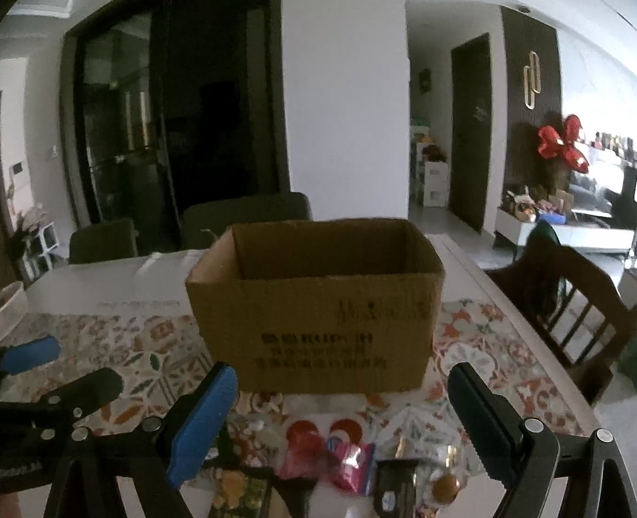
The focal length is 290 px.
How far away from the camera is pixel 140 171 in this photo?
1.486 meters

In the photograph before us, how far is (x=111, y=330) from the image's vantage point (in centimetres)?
42.7

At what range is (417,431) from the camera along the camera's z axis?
23.8 centimetres

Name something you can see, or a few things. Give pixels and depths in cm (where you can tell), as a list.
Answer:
- black packet (394,497): 17.1 cm
- wooden chair (593,278)
- open cardboard box (319,320): 24.3 cm
- pink wrapper (352,465): 20.1 cm
- green packet (237,501): 17.5 cm

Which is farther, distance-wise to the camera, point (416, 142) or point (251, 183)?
point (416, 142)

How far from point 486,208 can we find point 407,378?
8.876 ft

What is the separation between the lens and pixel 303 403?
0.945ft

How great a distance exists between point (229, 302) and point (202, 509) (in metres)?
0.201

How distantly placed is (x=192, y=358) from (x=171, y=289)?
23.9 centimetres

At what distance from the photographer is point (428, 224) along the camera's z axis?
293.1 centimetres

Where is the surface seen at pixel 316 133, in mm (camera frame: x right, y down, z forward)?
(-20, -608, 1301)

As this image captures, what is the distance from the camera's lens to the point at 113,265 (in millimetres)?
709

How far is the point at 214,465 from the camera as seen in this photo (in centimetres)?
21.2

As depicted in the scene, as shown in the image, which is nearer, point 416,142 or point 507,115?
point 507,115

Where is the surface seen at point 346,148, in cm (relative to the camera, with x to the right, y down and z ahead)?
(12.9, -54.4, 133.5)

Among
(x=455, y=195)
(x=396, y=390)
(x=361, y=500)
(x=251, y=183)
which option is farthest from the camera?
(x=455, y=195)

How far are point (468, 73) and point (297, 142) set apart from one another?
2.458 metres

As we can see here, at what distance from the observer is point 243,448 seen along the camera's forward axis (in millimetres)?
237
